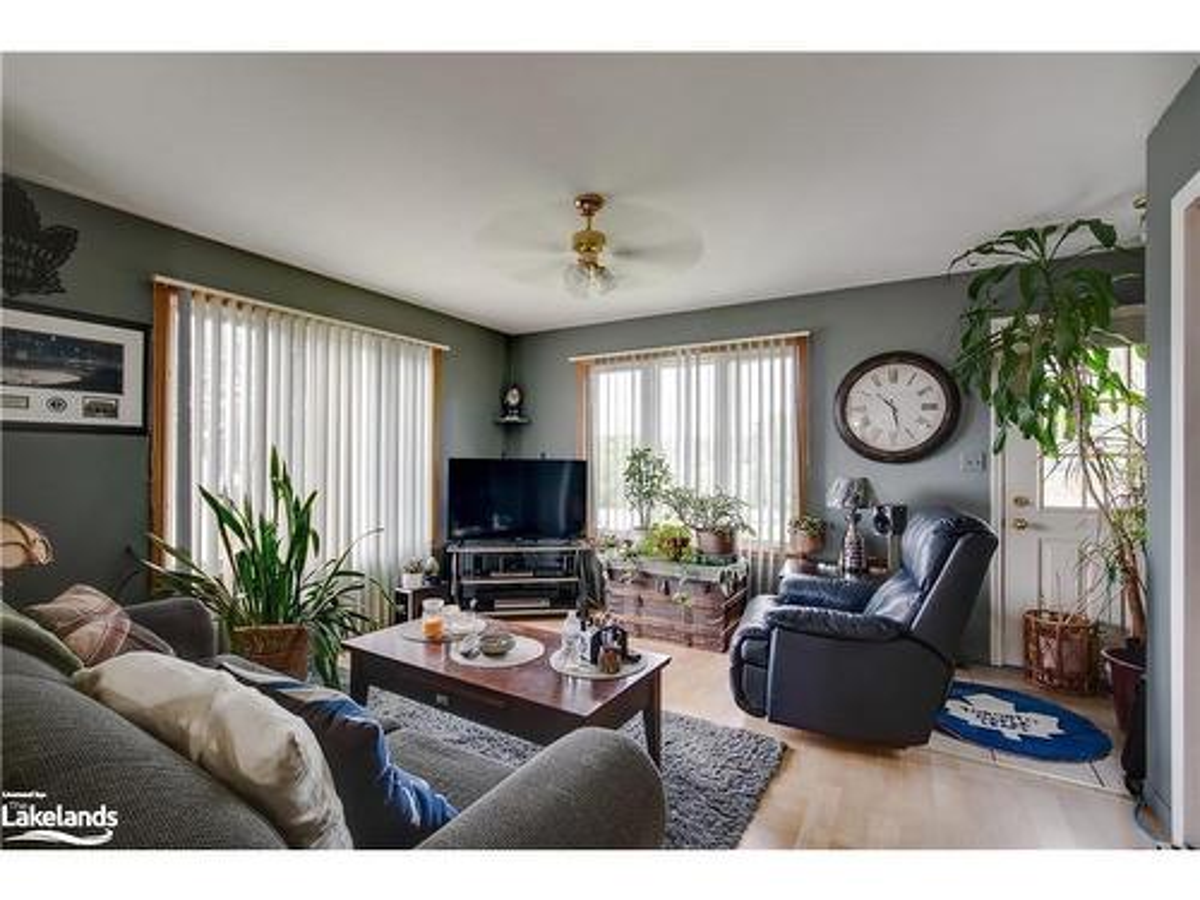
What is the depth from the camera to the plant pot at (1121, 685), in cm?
212.1
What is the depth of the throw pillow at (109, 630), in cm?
129.1
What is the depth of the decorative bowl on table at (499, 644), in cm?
194.8
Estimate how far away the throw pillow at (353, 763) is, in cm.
87.2
